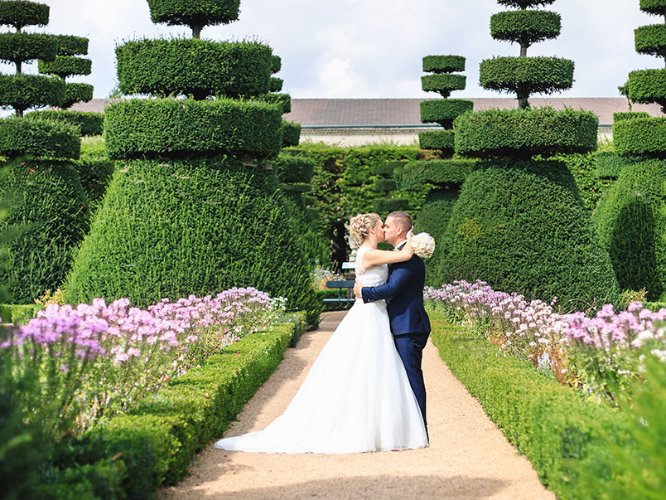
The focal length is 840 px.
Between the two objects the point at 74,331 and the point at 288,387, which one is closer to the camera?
the point at 74,331

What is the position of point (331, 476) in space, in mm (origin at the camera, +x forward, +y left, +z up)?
(5735, 6, -1536)

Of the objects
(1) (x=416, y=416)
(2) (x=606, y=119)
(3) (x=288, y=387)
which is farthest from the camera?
(2) (x=606, y=119)

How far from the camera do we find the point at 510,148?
484 inches

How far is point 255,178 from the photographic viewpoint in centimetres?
1221

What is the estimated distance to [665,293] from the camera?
44.3 feet

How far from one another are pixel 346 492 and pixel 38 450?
2162mm

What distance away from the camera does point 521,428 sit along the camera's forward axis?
6.00 metres

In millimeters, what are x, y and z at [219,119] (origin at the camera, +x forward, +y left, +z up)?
(11770, 1551, 1793)

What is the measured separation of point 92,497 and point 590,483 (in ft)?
7.21

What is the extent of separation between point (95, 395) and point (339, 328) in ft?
6.58

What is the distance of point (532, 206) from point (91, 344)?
8.13m

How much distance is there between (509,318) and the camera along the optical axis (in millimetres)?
9561

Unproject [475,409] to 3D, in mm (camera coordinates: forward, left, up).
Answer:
(7880, -1339, -1498)

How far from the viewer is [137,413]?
5.61 m

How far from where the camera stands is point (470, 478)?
18.3ft

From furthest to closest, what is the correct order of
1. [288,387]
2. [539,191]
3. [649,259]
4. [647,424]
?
1. [649,259]
2. [539,191]
3. [288,387]
4. [647,424]

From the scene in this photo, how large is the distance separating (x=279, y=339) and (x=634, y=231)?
6.91 meters

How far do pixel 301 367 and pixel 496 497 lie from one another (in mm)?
5517

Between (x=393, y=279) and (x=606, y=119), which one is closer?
(x=393, y=279)

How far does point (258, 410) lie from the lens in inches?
313

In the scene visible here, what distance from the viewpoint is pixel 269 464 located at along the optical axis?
609 centimetres
